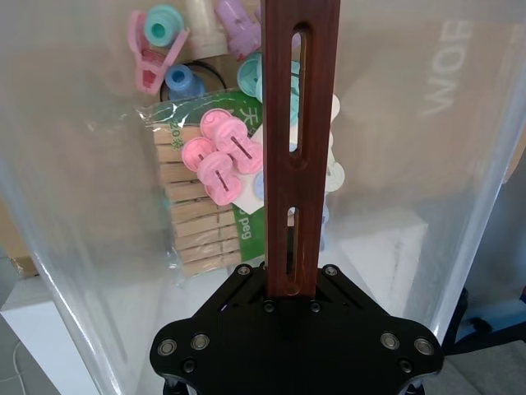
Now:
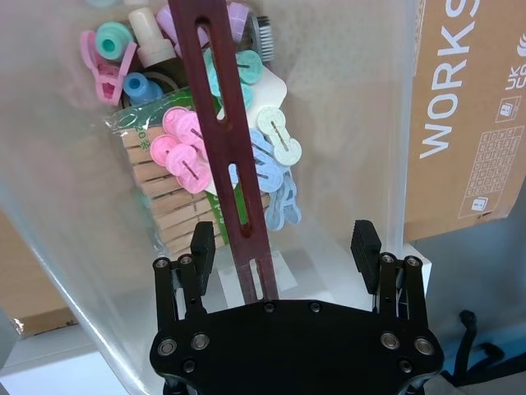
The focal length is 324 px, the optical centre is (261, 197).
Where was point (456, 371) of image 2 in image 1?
[444, 343]
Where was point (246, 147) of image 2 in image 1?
moved
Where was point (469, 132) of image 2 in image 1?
[476, 91]
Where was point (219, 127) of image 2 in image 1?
moved
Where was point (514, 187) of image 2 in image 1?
[518, 152]
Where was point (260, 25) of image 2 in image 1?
out of view
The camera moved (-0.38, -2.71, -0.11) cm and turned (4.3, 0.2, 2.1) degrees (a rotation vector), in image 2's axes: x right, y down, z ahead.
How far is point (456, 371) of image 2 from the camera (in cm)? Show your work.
Match in image 1: (444, 343)
Lens distortion: small
With the camera's turn undone = (444, 343) rotated by (-4.3, -0.2, -2.1) degrees = (455, 366)
Shift in y = 366 − 371 = -5 px, too small to triangulate
Depth ≈ 148.8 cm
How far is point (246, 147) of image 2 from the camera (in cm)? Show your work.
Match in image 1: it moved, so can't triangulate
Depth ≈ 13.0 cm
